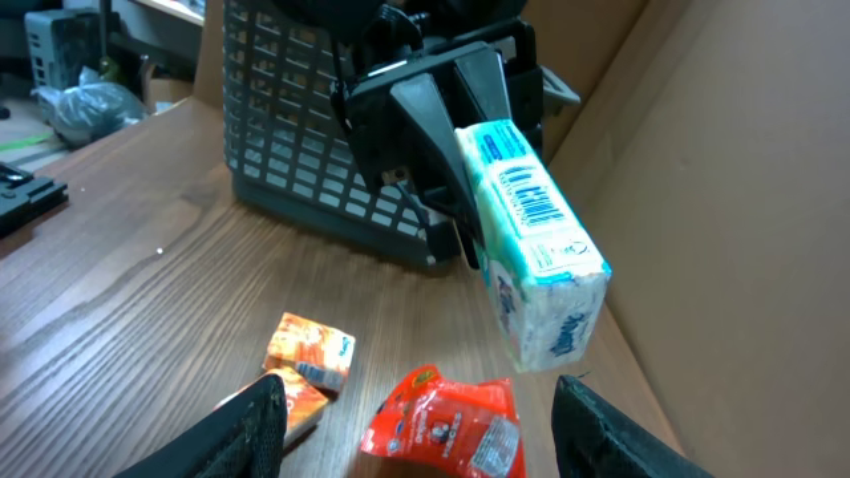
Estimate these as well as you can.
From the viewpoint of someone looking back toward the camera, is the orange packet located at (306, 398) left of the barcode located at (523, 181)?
No.
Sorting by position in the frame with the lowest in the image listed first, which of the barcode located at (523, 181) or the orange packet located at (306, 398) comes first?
The orange packet.
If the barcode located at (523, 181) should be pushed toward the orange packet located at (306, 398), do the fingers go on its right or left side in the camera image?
Right.
